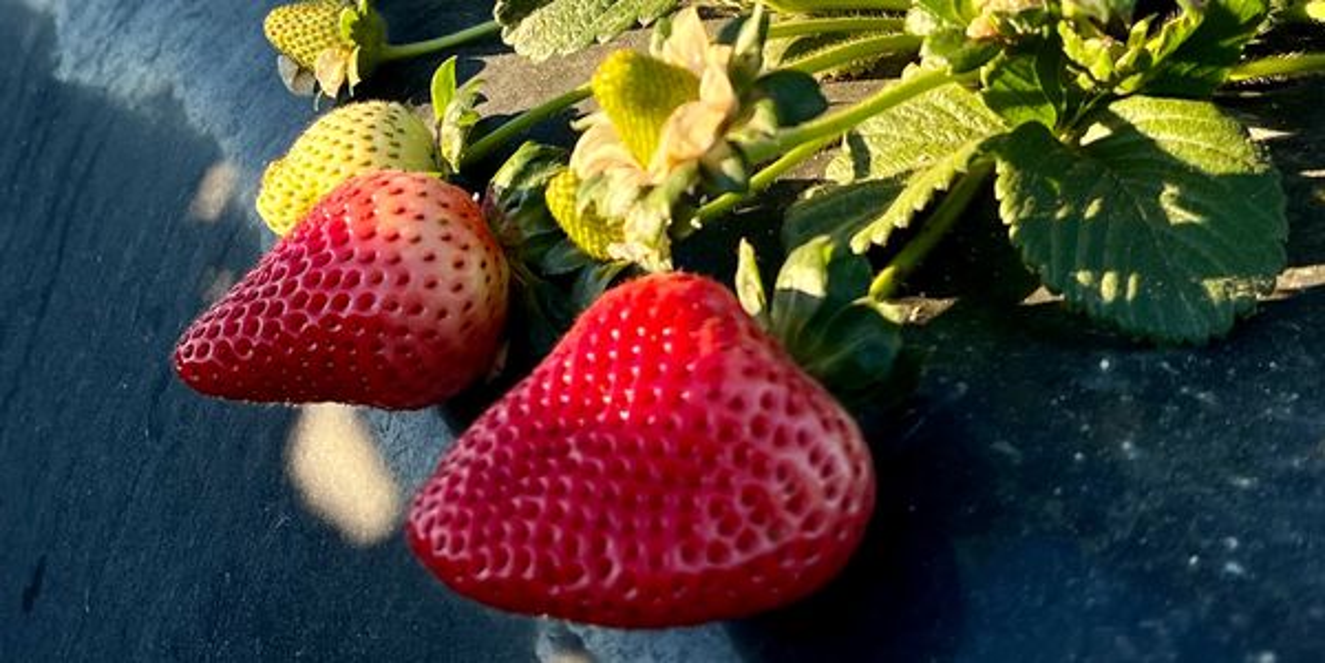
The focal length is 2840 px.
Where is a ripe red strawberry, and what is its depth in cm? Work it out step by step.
Location: (652, 474)
Opposite edges: (409, 522), (855, 429)
Apparent span = √((855 - 409)² + (522 - 429)²) = 456 px
Actual span ≈ 5.0 cm
Depth = focal length · actual span / apparent span = 2840 · 5.0 / 456 = 31.1 cm
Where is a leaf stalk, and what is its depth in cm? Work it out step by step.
Location: (930, 233)
Opposite edges: (875, 299), (990, 162)
Apparent span = √((990 - 875)² + (299 - 162)²) = 179 px
Actual span ≈ 2.2 cm
Depth = focal length · actual span / apparent span = 2840 · 2.2 / 179 = 34.9 cm
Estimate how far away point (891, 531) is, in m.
0.32
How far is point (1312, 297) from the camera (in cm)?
33.3
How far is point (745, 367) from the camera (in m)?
0.31
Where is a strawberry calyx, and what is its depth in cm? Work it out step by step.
Location: (829, 319)
Opposite edges: (745, 241), (895, 398)
Apparent span = √((895 - 745)² + (398 - 241)²) = 217 px
Actual span ≈ 2.5 cm
Depth = focal length · actual span / apparent span = 2840 · 2.5 / 217 = 32.7 cm
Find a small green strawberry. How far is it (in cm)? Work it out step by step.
Location: (343, 158)
Opposite edges: (259, 200), (420, 120)
Apparent span = √((420 - 259)² + (200 - 120)²) = 180 px
Actual span ≈ 2.5 cm
Depth = focal length · actual span / apparent span = 2840 · 2.5 / 180 = 39.4 cm
